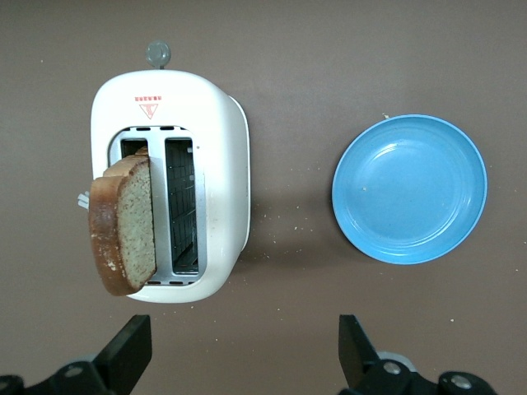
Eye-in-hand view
(1) From the camera's view, which of left or right makes the statement 'the slice at (124,226) lies to the ___ of the toaster at (217,164)' untrue?
Solution: Right.
(2) Imagine showing someone this image flipped left-to-right; which object would they see farther left, the slice at (124,226) or the toaster at (217,164)?
Solution: The toaster.
